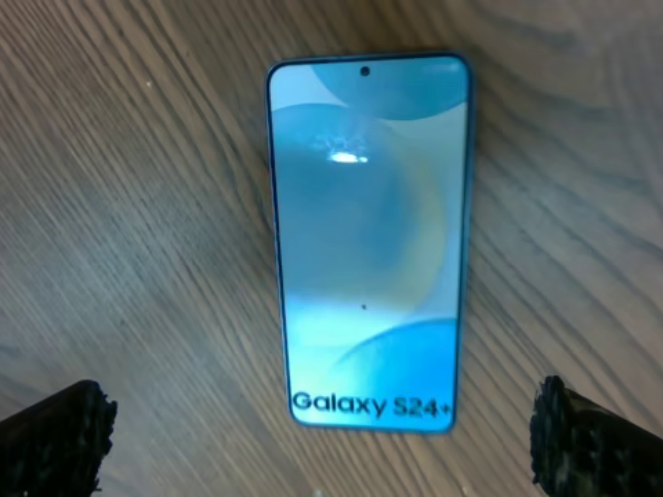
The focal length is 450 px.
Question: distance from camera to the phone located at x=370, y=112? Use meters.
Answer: approximately 0.164 meters

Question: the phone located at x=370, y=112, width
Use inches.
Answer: approximately 2.9 inches

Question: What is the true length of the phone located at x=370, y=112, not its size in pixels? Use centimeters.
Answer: approximately 15.6 centimeters

